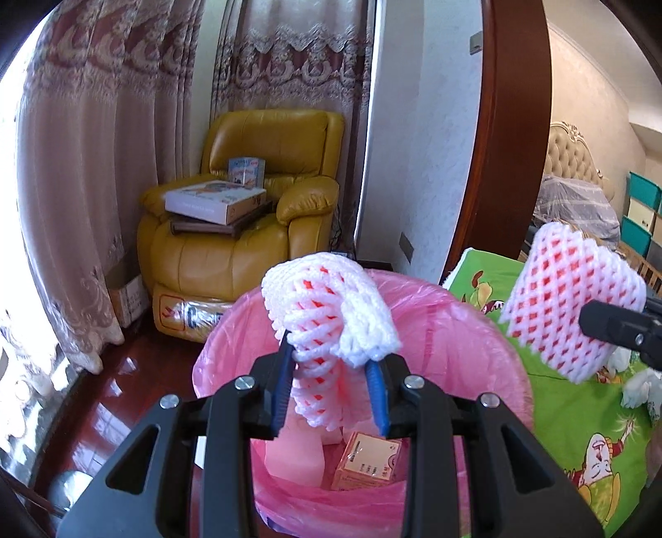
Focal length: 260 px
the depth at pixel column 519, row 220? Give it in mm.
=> 678 millimetres
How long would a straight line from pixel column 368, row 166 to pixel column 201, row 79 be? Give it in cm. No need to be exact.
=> 123 centimetres
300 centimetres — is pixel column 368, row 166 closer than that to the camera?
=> yes
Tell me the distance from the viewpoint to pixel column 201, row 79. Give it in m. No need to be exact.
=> 1.09 metres
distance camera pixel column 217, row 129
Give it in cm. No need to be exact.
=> 128 centimetres
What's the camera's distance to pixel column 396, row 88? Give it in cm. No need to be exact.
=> 118 centimetres
